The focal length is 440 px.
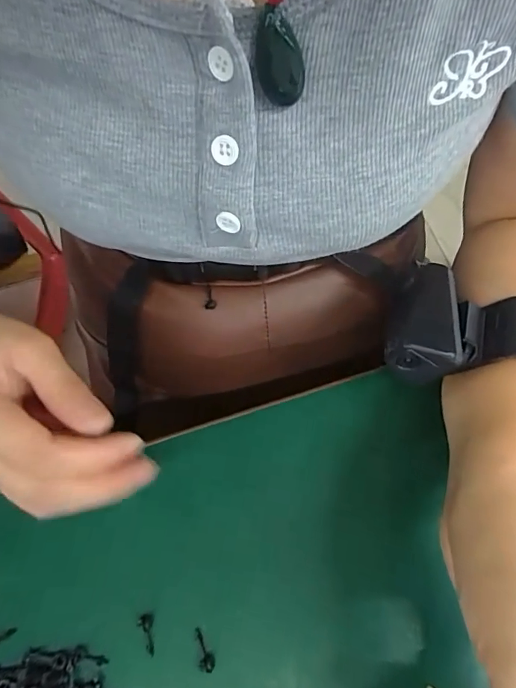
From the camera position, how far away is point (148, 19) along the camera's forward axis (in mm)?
147

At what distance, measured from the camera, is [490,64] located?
16.2 centimetres

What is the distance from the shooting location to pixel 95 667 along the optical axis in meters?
0.213

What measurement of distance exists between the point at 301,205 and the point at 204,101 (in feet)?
0.191

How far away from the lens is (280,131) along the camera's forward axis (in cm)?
17.4

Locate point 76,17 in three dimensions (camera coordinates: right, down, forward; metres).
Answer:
(-0.063, -0.114, 0.147)

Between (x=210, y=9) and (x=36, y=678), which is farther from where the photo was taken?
(x=36, y=678)

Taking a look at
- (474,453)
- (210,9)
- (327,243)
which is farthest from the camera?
(327,243)

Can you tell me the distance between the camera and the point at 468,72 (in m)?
0.164

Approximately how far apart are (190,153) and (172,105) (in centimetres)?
1.9

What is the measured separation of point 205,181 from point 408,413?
0.172 metres

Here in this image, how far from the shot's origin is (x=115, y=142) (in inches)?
6.99

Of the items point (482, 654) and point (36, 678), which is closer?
point (482, 654)

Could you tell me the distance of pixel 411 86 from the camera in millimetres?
161

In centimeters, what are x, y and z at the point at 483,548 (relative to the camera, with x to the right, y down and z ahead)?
(8.2, 7.4, 16.4)

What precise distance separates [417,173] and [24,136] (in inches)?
6.70

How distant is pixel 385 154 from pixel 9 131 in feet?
0.525

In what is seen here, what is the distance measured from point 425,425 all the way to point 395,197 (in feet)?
0.430

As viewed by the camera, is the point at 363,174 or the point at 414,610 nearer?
the point at 363,174

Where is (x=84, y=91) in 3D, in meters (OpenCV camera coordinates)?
(-0.069, -0.100, 0.168)

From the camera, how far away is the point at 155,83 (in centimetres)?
16.1

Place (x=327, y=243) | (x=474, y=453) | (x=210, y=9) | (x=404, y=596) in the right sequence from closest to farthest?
(x=210, y=9) < (x=474, y=453) < (x=327, y=243) < (x=404, y=596)

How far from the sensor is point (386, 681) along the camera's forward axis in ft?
0.729
